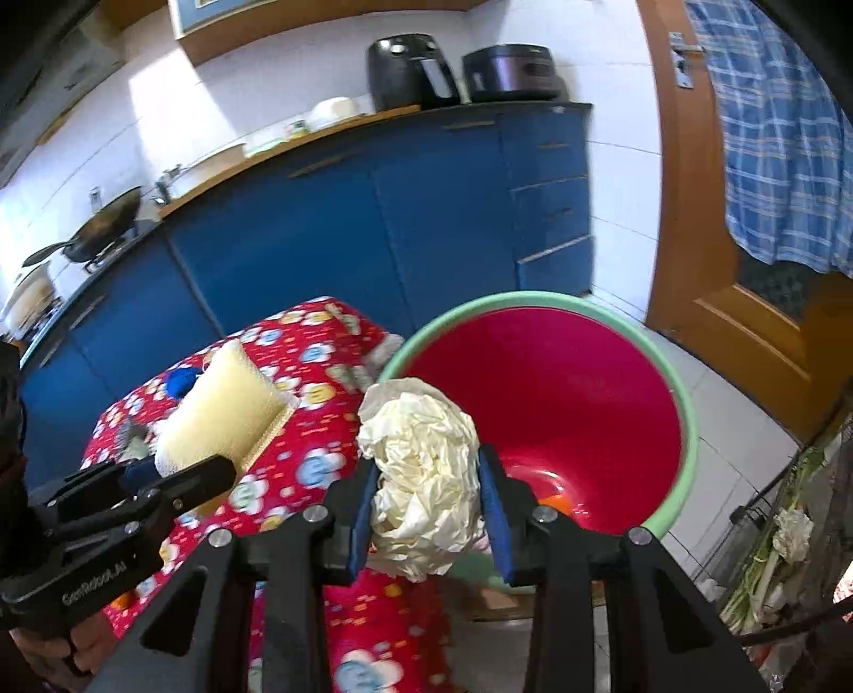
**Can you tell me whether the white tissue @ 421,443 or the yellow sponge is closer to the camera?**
the white tissue

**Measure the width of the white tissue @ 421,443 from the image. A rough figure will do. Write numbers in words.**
three centimetres

